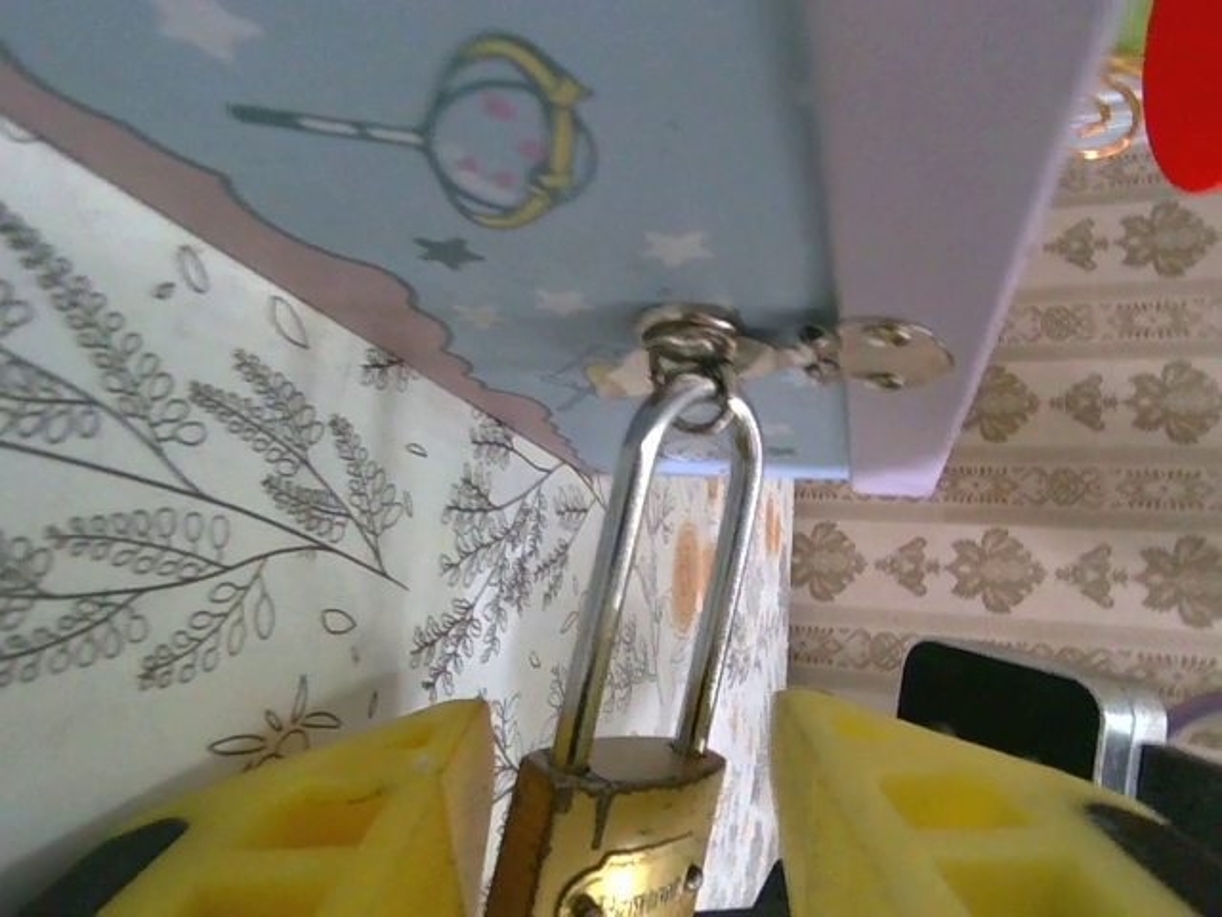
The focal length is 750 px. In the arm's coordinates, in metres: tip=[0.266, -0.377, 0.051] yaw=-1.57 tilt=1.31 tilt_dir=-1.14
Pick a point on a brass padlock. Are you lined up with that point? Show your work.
Brass padlock: pixel (608, 826)
Going straight down, the gripper lands at: (631, 732)
Offset right in the picture ~ -0.013 m
Offset up in the picture ~ -0.006 m
Picture right, in the arm's axes = (cos(yaw), sin(yaw)) = (cos(-1.57), sin(-1.57)) = (0.001, -1.000)
Picture up, in the arm's axes = (-sin(yaw), cos(yaw)) = (1.000, 0.001)
Move = offset right * picture right + offset up * picture up = -0.013 * (0.001, -1.000) + (-0.006) * (1.000, 0.001) = (-0.006, 0.013) m
New position = tip + move = (0.266, -0.377) + (-0.006, 0.013) = (0.260, -0.364) m
Distance to move = sqrt((-0.006)**2 + 0.013**2) = 0.014 m
Lined up (within 0.02 m)? 0.014 < 0.02, so yes
